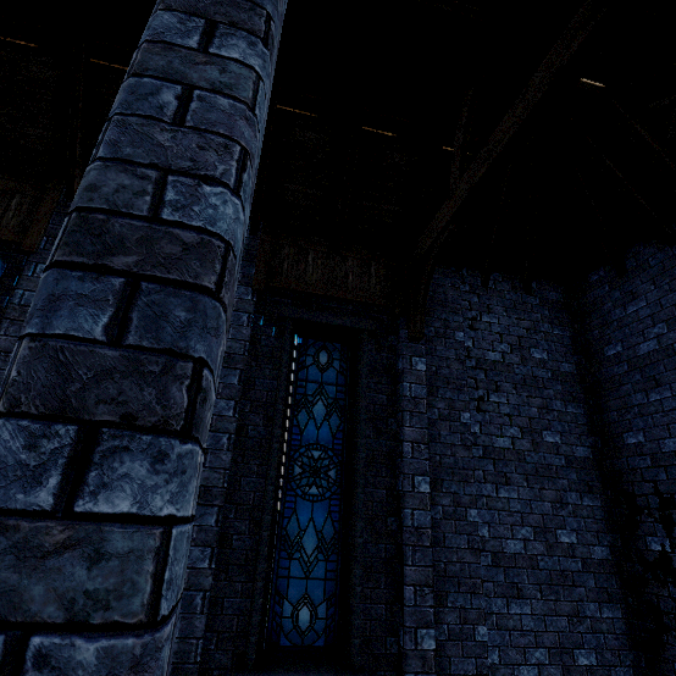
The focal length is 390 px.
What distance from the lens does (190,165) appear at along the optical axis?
1270 mm

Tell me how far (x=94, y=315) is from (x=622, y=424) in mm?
7999

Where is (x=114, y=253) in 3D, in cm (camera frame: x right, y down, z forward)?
(-63, -24, 108)

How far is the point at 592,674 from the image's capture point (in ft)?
17.9

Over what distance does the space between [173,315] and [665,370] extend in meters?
7.53

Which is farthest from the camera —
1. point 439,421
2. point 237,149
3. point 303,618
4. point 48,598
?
point 439,421

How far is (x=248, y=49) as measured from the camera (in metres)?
1.59

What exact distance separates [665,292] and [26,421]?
8.14 metres

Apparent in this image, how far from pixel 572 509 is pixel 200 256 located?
7368mm

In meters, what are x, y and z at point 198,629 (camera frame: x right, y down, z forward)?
(-1.68, 3.49, 4.46)

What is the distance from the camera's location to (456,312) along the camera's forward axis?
741cm

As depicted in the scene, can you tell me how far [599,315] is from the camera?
7552 mm

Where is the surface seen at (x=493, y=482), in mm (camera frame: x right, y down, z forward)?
(2454, 2310, 6241)

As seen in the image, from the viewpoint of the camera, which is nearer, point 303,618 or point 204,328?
point 204,328

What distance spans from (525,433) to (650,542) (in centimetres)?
220

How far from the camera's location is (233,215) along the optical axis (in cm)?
129

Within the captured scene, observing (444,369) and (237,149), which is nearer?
(237,149)

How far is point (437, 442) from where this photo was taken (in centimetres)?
627

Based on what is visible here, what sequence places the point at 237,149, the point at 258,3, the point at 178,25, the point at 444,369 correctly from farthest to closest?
the point at 444,369 > the point at 258,3 > the point at 178,25 > the point at 237,149

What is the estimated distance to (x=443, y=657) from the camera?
507 centimetres

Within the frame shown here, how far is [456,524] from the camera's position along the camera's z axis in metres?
5.83

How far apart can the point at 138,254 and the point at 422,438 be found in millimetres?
5712

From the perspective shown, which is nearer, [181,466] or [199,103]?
[181,466]
